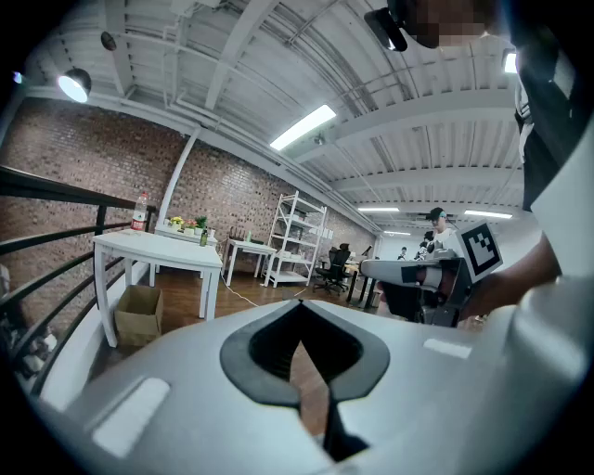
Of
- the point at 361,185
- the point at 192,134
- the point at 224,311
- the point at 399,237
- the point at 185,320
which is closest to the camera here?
the point at 185,320

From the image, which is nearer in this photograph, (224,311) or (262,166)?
(224,311)

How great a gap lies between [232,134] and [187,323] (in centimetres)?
232.5

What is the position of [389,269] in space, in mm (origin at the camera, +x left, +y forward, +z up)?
(-114, 157, -43)

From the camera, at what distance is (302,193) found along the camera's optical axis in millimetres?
2795

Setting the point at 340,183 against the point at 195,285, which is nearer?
the point at 195,285

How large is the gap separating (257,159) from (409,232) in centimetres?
446.0

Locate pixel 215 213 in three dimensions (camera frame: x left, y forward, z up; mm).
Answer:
(1183, 1803, 305)

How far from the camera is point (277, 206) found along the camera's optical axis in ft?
8.034

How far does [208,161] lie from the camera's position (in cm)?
161.0

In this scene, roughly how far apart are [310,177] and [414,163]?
77.45 inches

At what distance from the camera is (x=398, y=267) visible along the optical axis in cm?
15.0

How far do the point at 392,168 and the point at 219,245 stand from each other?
3283mm

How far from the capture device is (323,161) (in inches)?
99.49

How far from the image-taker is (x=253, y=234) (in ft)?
7.349

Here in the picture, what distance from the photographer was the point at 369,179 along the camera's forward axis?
2595mm

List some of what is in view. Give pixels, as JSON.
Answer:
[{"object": "brown cardboard box", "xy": [137, 314]}]

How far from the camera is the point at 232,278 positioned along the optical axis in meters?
1.692
